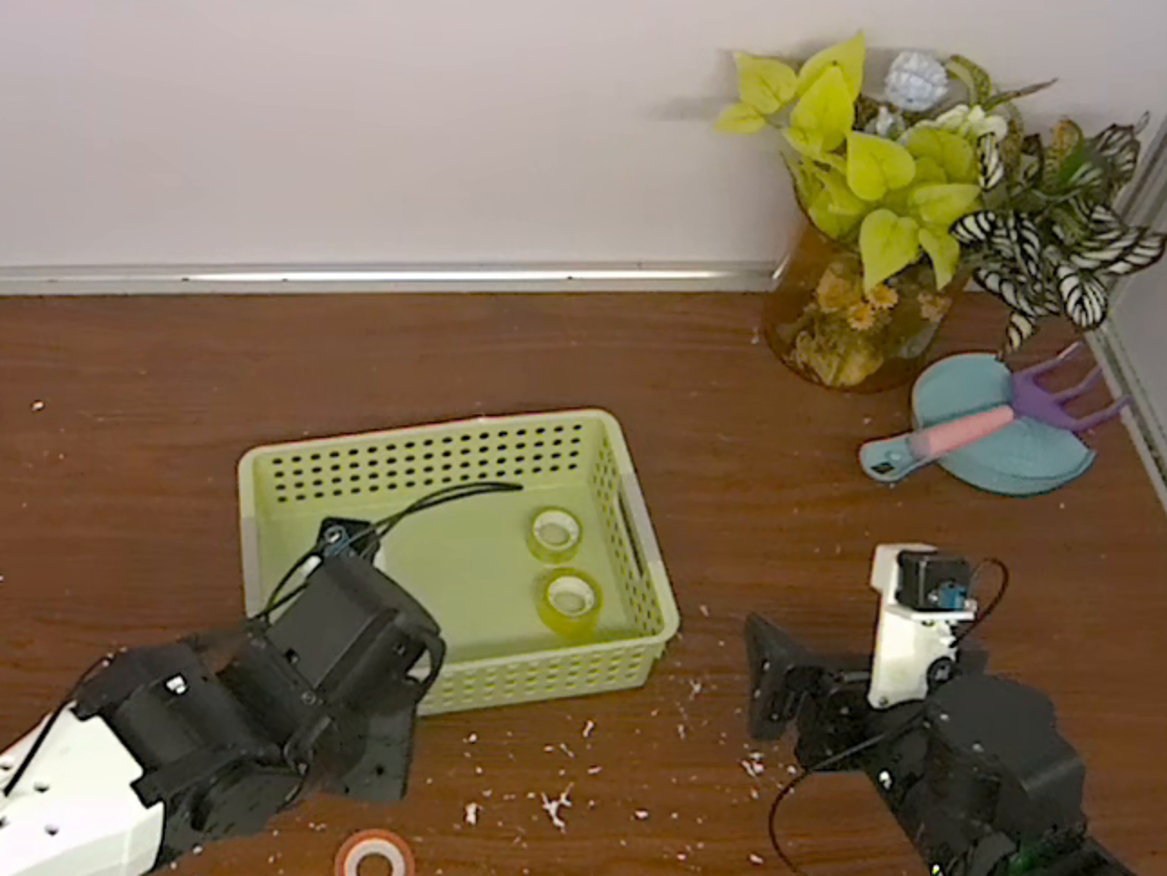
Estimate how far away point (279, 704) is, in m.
0.596
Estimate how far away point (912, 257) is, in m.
0.934
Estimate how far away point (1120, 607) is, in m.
1.016
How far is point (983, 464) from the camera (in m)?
1.090
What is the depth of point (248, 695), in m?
0.604
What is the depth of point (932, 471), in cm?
107.7
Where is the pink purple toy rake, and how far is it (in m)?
(1030, 402), 1.133 m
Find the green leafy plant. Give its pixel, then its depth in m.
(1024, 221), 0.913 m
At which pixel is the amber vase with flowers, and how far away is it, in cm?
(844, 328), 110.4 cm
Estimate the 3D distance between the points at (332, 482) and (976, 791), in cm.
53.9
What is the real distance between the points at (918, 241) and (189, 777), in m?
0.660
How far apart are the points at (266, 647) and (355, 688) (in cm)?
4.5
